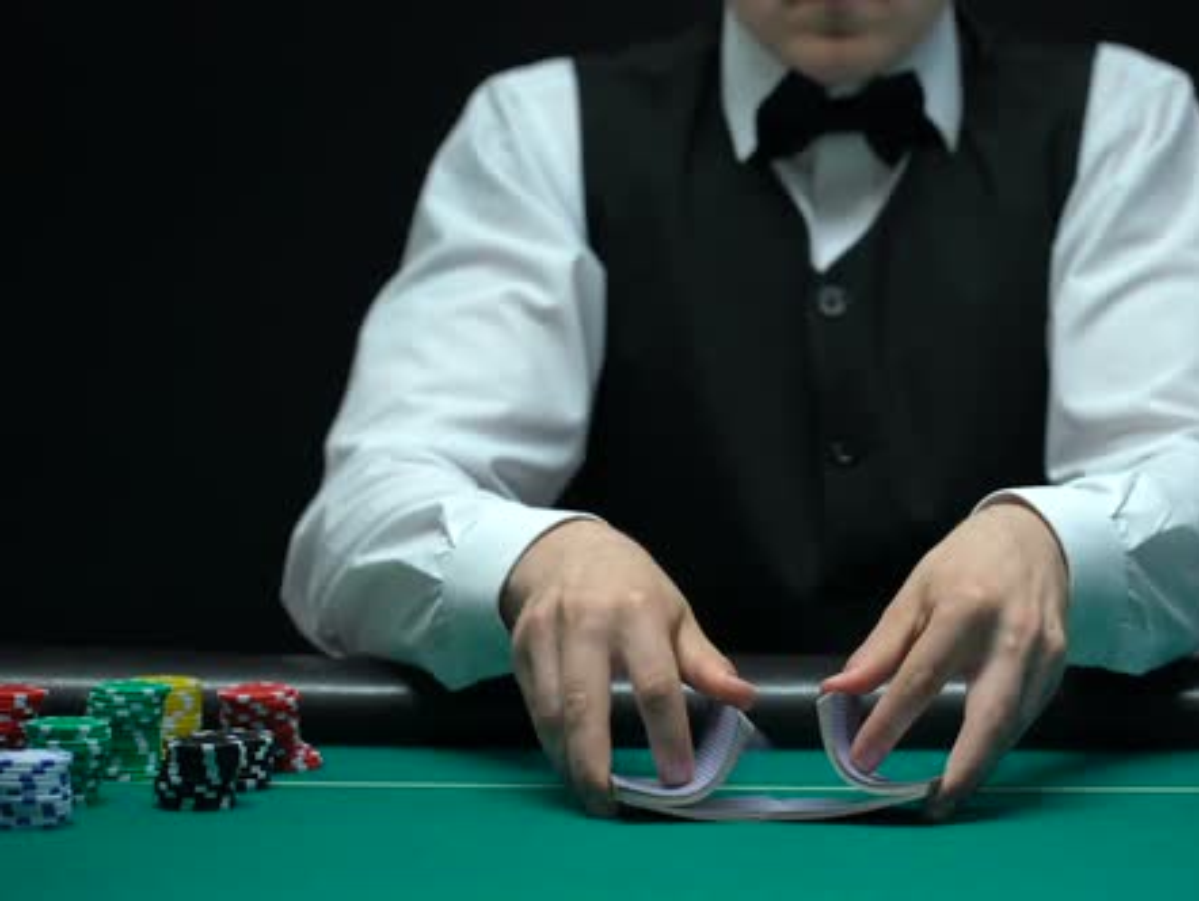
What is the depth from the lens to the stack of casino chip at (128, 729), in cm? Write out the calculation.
Opposite edges: (129, 679), (129, 780)
Physical size across the view ≈ 8.1 cm
Apparent size = 780 - 679 = 101 px
Focal length ≈ 2800 px
Distance = focal length × physical size / apparent size = 2800 × 8.1 / 101 = 224.6 cm
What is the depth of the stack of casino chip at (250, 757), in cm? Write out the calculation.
Opposite edges: (250, 730), (250, 791)
Physical size across the view ≈ 4.6 cm
Apparent size = 791 - 730 = 61 px
Distance = focal length × physical size / apparent size = 2800 × 4.6 / 61 = 211.1 cm
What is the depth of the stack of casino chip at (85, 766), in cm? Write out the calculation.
Opposite edges: (78, 715), (78, 802)
Physical size across the view ≈ 6.5 cm
Apparent size = 802 - 715 = 87 px
Distance = focal length × physical size / apparent size = 2800 × 6.5 / 87 = 209.2 cm
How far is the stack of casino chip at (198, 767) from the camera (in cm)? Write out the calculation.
Opposite edges: (157, 770), (241, 770)
Physical size across the view ≈ 6.0 cm
Apparent size = 241 - 157 = 84 px
Distance = focal length × physical size / apparent size = 2800 × 6.0 / 84 = 200.0 cm
